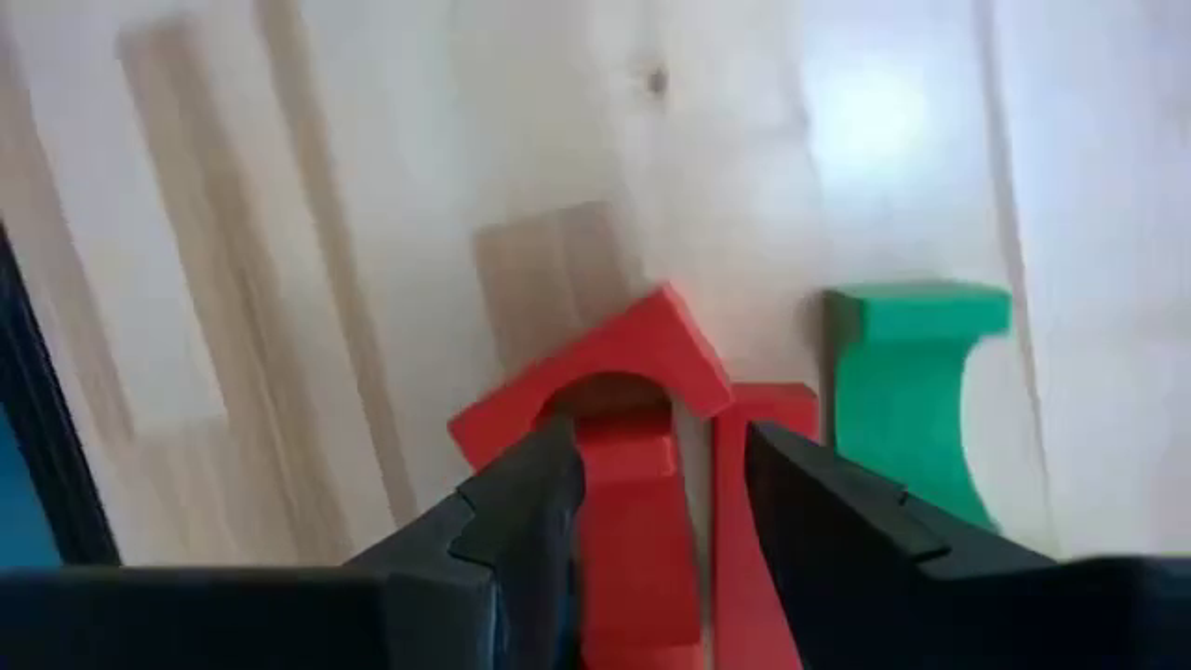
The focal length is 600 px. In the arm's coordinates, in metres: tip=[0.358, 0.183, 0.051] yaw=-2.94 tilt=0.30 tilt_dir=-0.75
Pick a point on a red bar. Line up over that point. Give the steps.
Red bar: at (739, 536)
Going straight down, the gripper lands at: (672, 409)
Error right in the picture: about 0.016 m
Error up in the picture: about -0.034 m
Picture right, in the arm's axes = (cos(yaw), sin(yaw)) = (cos(-2.94), sin(-2.94)) = (-0.980, -0.200)
Picture up, in the arm's axes = (-sin(yaw), cos(yaw)) = (0.200, -0.980)
Move = error right * picture right + error up * picture up = 0.016 * (-0.980, -0.200) + (-0.034) * (0.200, -0.980) = (-0.022, 0.030) m
New position = tip + move = (0.358, 0.183) + (-0.022, 0.030) = (0.336, 0.213) m
Length of the move = sqrt((-0.022)^2 + 0.030^2) = 0.037 m
Already lined up (within 0.02 m)? 0.037 >= 0.02, so no
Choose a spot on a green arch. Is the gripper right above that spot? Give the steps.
Green arch: at (912, 399)
Going straight down, the gripper lands at: (672, 409)
Error right in the picture: about 0.052 m
Error up in the picture: about 0.003 m
Picture right, in the arm's axes = (cos(yaw), sin(yaw)) = (cos(-2.94), sin(-2.94)) = (-0.980, -0.200)
Picture up, in the arm's axes = (-sin(yaw), cos(yaw)) = (0.200, -0.980)
Move = error right * picture right + error up * picture up = 0.052 * (-0.980, -0.200) + 0.003 * (0.200, -0.980) = (-0.050, -0.013) m
New position = tip + move = (0.358, 0.183) + (-0.050, -0.013) = (0.308, 0.170) m
Length of the move = sqrt((-0.050)^2 + (-0.013)^2) = 0.052 m
Lined up (within 0.02 m)? 0.052 >= 0.02, so no
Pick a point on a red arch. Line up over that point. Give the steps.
Red arch: at (642, 343)
Going straight down, the gripper lands at: (672, 409)
Error right in the picture: about -0.007 m
Error up in the picture: about 0.015 m
Picture right, in the arm's axes = (cos(yaw), sin(yaw)) = (cos(-2.94), sin(-2.94)) = (-0.980, -0.200)
Picture up, in the arm's axes = (-sin(yaw), cos(yaw)) = (0.200, -0.980)
Move = error right * picture right + error up * picture up = -0.007 * (-0.980, -0.200) + 0.015 * (0.200, -0.980) = (0.010, -0.013) m
New position = tip + move = (0.358, 0.183) + (0.010, -0.013) = (0.368, 0.170) m
Length of the move = sqrt(0.010^2 + (-0.013)^2) = 0.016 m
Already lined up (within 0.02 m)? 0.016 < 0.02, so yes
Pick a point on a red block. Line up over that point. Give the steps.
Red block: at (631, 503)
Going straight down, the gripper lands at: (672, 409)
Error right in the picture: about -0.009 m
Error up in the picture: about -0.022 m
Picture right, in the arm's axes = (cos(yaw), sin(yaw)) = (cos(-2.94), sin(-2.94)) = (-0.980, -0.200)
Picture up, in the arm's axes = (-sin(yaw), cos(yaw)) = (0.200, -0.980)
Move = error right * picture right + error up * picture up = -0.009 * (-0.980, -0.200) + (-0.022) * (0.200, -0.980) = (0.004, 0.023) m
New position = tip + move = (0.358, 0.183) + (0.004, 0.023) = (0.362, 0.206) m
Length of the move = sqrt(0.004^2 + 0.023^2) = 0.023 m
Already lined up (within 0.02 m)? 0.023 >= 0.02, so no
